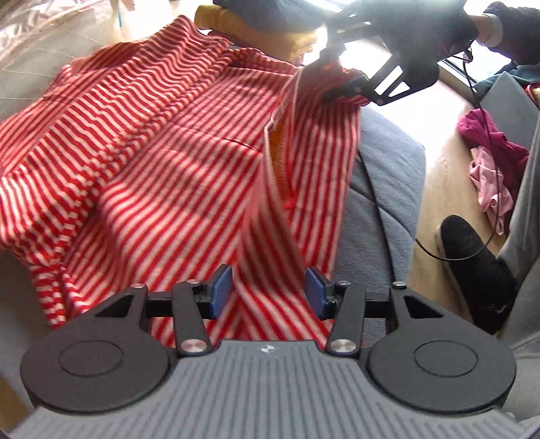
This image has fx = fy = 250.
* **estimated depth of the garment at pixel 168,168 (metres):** 0.214
